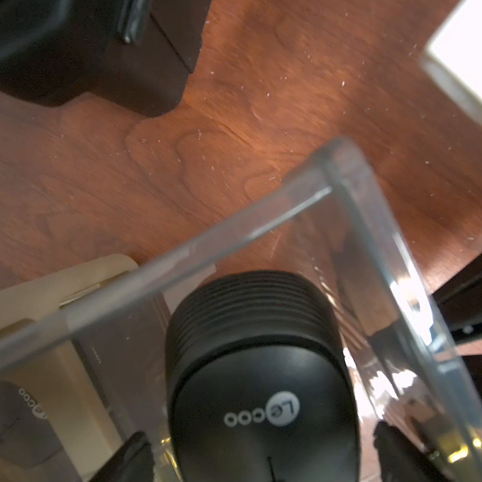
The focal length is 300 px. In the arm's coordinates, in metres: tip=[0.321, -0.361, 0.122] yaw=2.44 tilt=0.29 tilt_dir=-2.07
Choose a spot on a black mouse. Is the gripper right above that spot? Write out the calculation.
Black mouse: at (261, 405)
Going straight down, the gripper lands at: (269, 438)
Error right in the image ~ -0.001 m
Error up in the image ~ 0.016 m
Image right, in the arm's axes = (cos(yaw), sin(yaw)) = (cos(2.44), sin(2.44)) = (-0.764, 0.645)
Image up, in the arm's axes = (-sin(yaw), cos(yaw)) = (-0.645, -0.764)
Move = error right * image right + error up * image up = -0.001 * (-0.764, 0.645) + 0.016 * (-0.645, -0.764) = (-0.010, -0.013) m
Target = tip + move = (0.321, -0.361) + (-0.010, -0.013) = (0.311, -0.374) m
Distance to move = sqrt((-0.010)**2 + (-0.013)**2) = 0.016 m
Lined up (within 0.02 m)? 0.016 < 0.02, so yes
